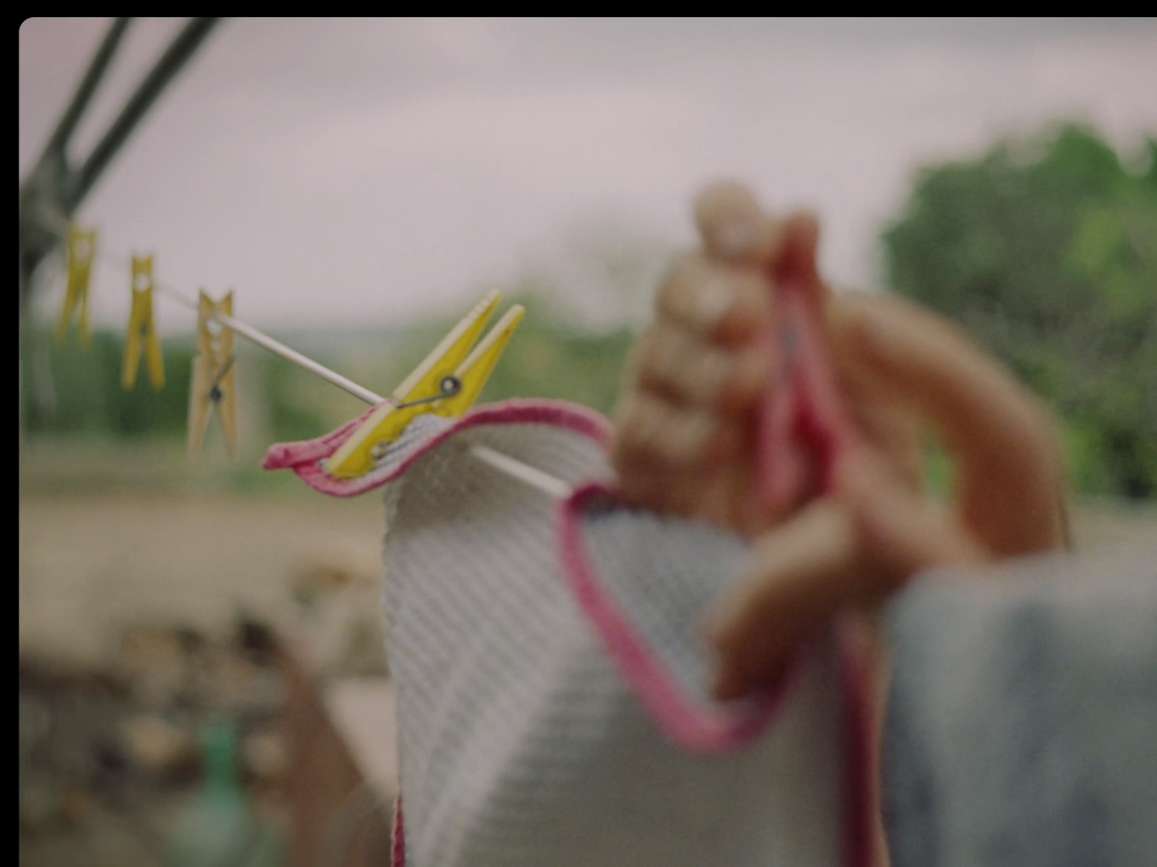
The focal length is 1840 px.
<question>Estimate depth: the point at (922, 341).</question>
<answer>About 39.1 centimetres.</answer>
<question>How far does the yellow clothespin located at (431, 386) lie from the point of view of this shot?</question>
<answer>About 52.4 centimetres.</answer>
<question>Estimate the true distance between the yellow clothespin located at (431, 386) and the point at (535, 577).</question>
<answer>About 8.8 centimetres.</answer>
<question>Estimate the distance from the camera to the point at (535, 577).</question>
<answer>About 46.2 centimetres.</answer>
